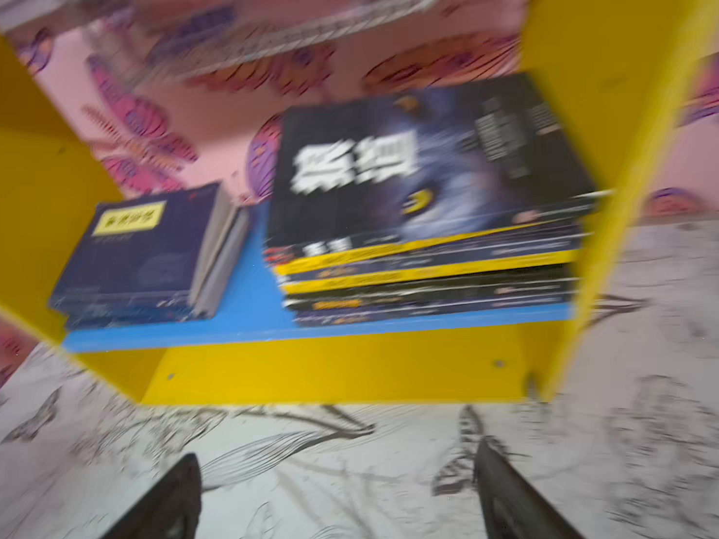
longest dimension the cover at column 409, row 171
Around 0.203 m.
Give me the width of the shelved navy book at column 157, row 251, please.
Around 0.196 m.
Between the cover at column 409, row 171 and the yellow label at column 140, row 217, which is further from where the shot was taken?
The yellow label.
